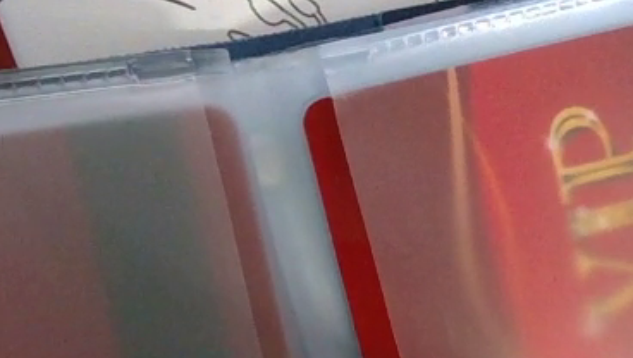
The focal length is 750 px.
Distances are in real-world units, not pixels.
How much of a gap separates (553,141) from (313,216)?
0.031 m

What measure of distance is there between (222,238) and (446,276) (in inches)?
1.07

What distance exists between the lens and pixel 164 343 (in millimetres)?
89

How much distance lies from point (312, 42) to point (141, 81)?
0.021 m

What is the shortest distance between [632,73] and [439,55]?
24mm

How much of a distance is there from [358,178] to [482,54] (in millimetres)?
21

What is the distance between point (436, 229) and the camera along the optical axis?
9.0 cm

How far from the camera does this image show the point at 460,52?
0.089 m

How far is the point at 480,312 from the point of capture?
0.295 feet

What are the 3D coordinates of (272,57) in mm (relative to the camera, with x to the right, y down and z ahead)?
(-5, -15, 91)

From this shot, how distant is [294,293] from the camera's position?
0.092 m

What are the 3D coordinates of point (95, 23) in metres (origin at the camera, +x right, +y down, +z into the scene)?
(-0.026, -0.019, 0.094)

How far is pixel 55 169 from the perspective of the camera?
0.088 metres

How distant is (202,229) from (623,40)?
0.056m

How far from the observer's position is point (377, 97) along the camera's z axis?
0.089 meters

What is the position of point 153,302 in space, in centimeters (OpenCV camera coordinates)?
(-1.8, 1.4, 8.9)

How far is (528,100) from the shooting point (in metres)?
0.089

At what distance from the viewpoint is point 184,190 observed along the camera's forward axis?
90 mm
